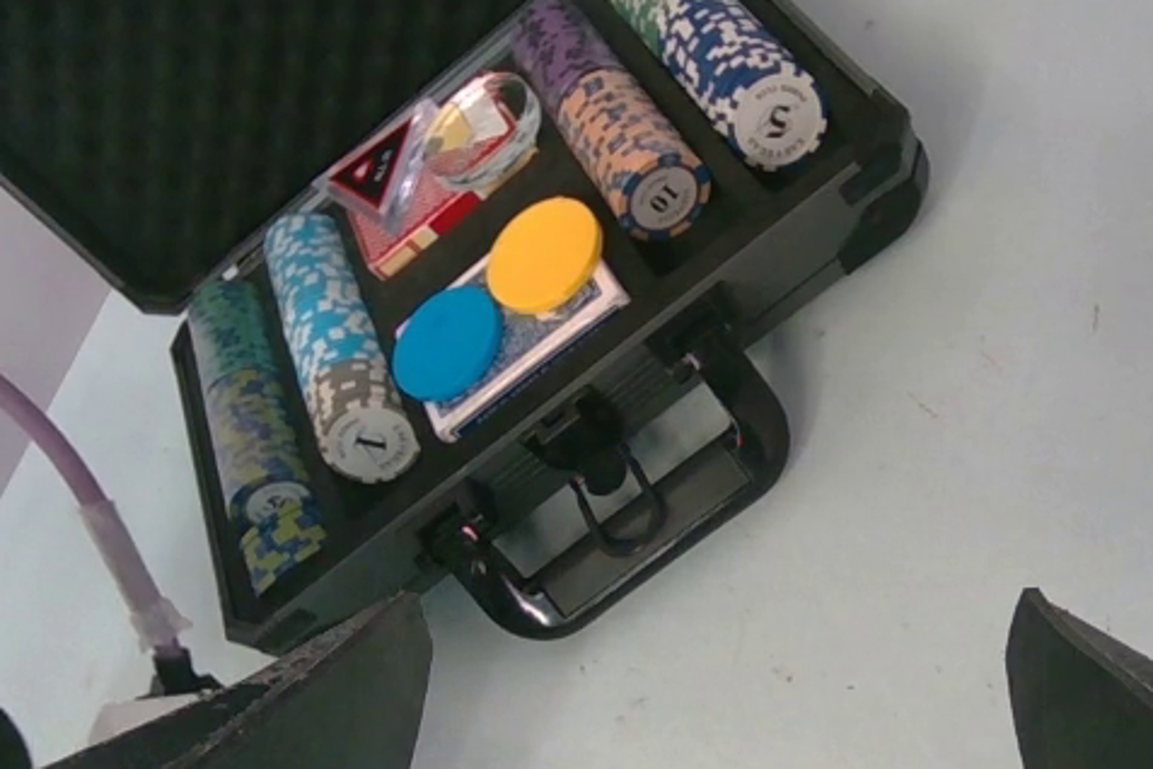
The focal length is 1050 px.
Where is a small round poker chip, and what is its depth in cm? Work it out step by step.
Pixel: (448, 342)
Opposite edges: (404, 389), (493, 301)
Span in the image = √((493 - 404)² + (389 - 301)²) = 125 px
Real span ≈ 5.0 cm
Distance from the camera = focal length × real span / span in the image = 1050 × 5.0 / 125 = 42.0 cm
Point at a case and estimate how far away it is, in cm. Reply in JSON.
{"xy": [155, 68], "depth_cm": 48.1}
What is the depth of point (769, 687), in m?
0.363
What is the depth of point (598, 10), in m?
0.472
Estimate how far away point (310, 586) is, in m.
0.403
